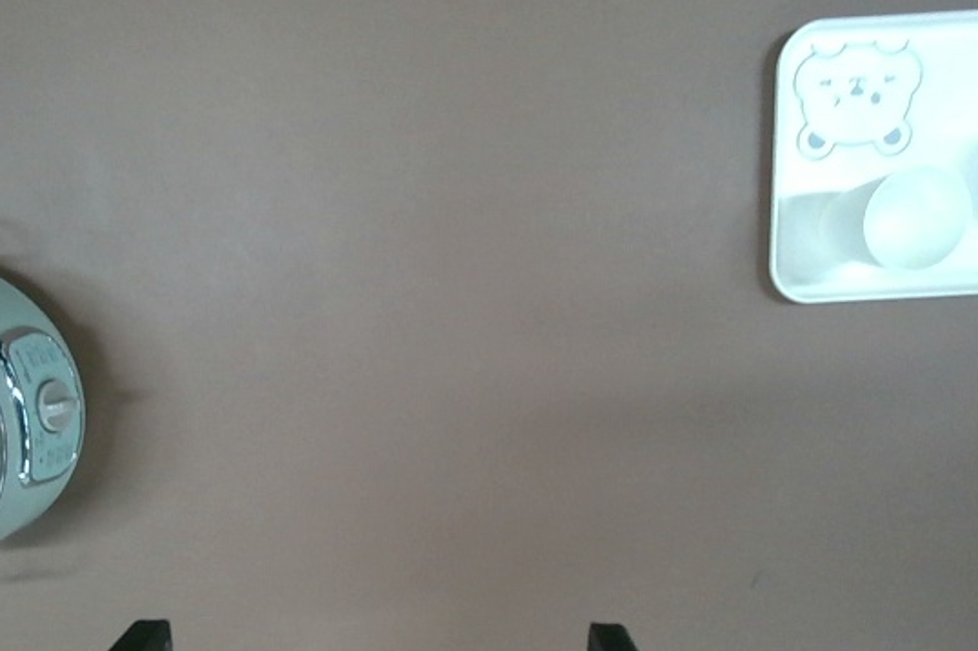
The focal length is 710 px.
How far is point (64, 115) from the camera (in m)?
0.580
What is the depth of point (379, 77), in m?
0.572
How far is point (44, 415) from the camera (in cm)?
52.4
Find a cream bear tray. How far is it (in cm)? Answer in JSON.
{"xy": [884, 206], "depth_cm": 50.1}
